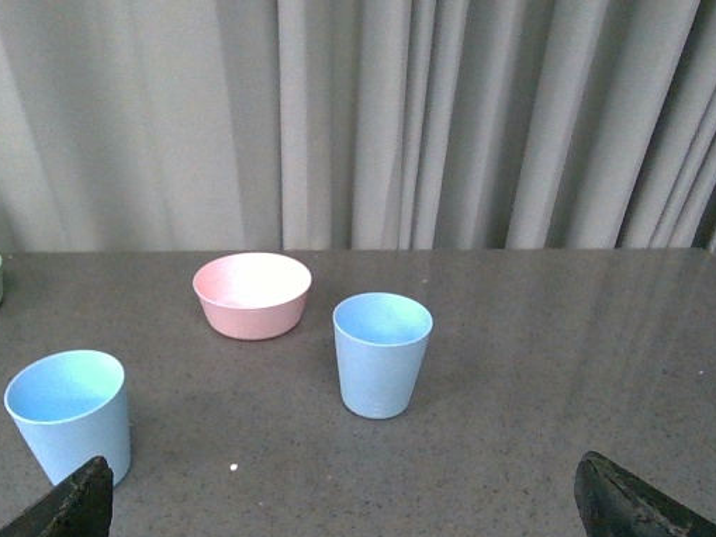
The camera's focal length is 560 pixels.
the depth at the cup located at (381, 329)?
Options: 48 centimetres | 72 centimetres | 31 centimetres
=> 48 centimetres
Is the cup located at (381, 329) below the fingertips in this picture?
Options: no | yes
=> no
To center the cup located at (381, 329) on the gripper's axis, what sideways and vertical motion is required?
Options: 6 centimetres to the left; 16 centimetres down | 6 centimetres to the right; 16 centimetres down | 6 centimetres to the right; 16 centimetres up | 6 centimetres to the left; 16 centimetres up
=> 6 centimetres to the right; 16 centimetres down
